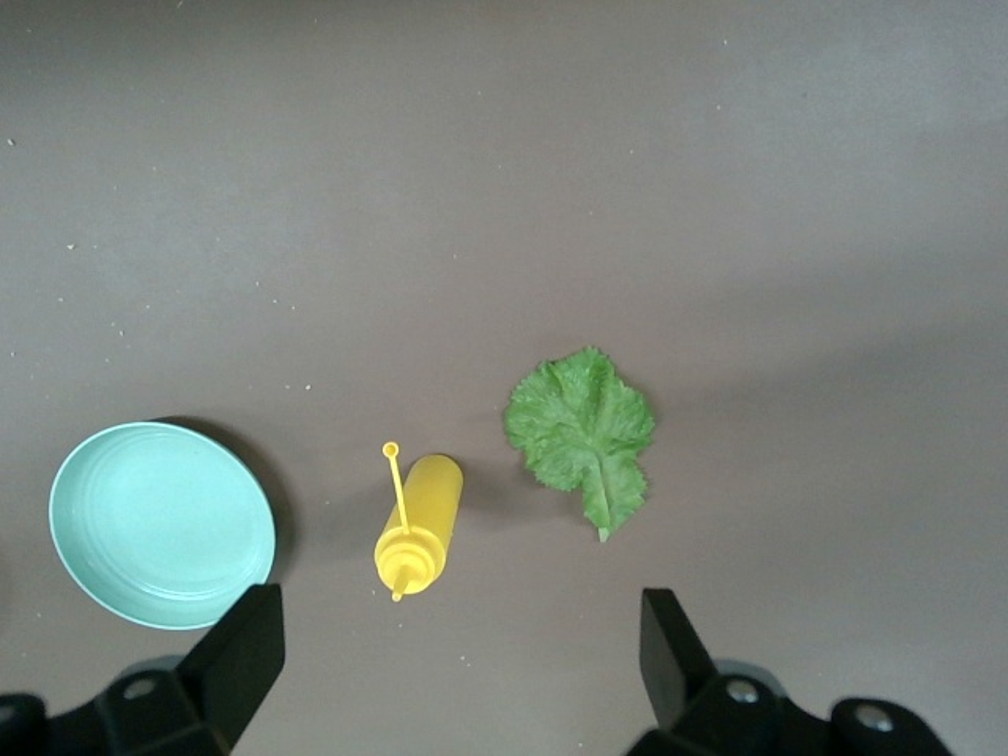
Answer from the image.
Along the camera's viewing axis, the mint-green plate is 55 cm out.
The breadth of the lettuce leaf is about 14 cm.
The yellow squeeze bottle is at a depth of 39 cm.
